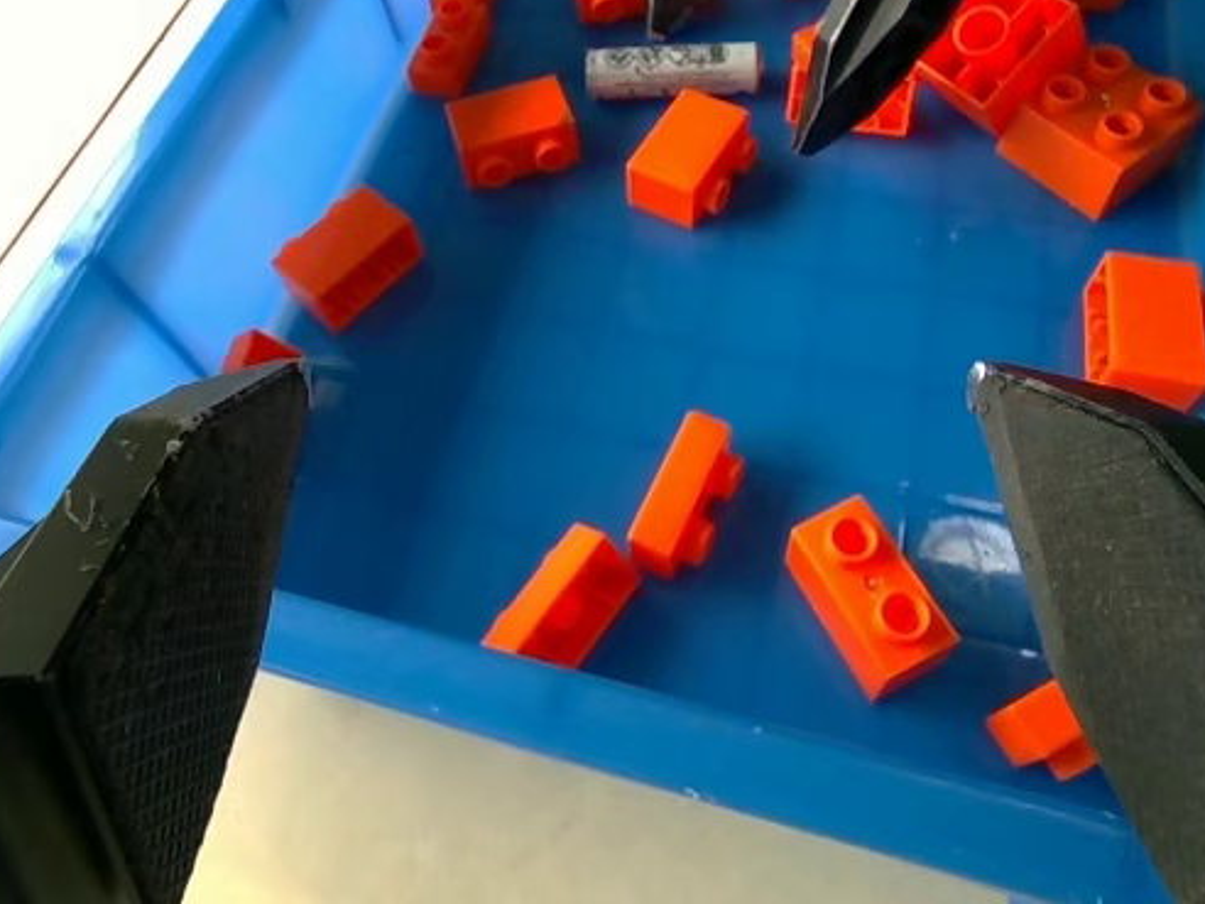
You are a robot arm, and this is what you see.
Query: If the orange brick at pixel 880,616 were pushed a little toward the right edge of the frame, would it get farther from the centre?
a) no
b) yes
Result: b) yes
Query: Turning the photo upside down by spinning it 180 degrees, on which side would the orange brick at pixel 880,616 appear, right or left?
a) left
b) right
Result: a) left
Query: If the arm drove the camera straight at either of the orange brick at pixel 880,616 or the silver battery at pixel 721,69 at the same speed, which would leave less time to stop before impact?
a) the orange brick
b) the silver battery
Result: a) the orange brick
